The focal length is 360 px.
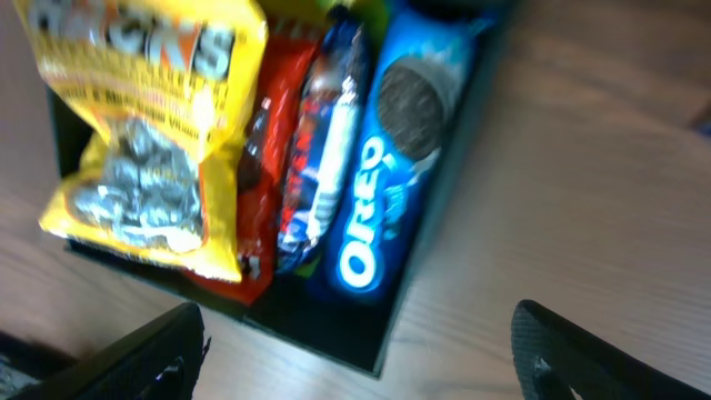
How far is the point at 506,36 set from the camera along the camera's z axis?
0.182m

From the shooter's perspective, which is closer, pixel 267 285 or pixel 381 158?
pixel 381 158

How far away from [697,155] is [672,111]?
1.04 inches

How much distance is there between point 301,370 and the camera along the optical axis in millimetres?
314

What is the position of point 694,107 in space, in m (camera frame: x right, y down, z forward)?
(0.165, -0.044, 0.173)

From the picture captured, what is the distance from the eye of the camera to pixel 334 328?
0.205 metres

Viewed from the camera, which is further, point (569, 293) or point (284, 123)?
point (569, 293)

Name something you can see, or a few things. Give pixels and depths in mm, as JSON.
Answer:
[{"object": "Oreo pack", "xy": [389, 189], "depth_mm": 180}]

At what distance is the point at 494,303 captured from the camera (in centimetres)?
24.0

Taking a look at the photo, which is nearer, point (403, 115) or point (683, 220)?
point (403, 115)

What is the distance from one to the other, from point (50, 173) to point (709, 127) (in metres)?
0.451

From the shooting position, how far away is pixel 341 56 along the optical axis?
0.170 m

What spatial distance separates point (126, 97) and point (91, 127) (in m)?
0.050

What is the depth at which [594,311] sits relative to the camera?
22.3cm

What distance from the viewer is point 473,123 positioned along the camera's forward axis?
20.2 centimetres

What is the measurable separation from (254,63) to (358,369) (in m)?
0.153

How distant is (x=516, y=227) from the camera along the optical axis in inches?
8.56

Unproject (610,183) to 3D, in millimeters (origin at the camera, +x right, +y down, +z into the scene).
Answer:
(141, -8, 195)
